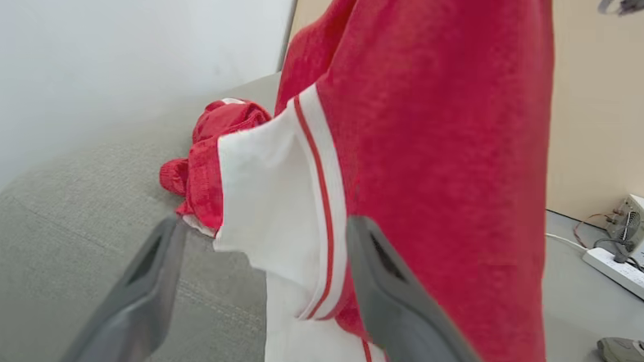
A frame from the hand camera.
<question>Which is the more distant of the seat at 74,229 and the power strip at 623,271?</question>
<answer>power strip</answer>
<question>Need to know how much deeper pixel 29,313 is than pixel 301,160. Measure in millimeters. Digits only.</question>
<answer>128</answer>
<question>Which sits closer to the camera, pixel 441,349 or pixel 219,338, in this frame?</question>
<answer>pixel 441,349</answer>
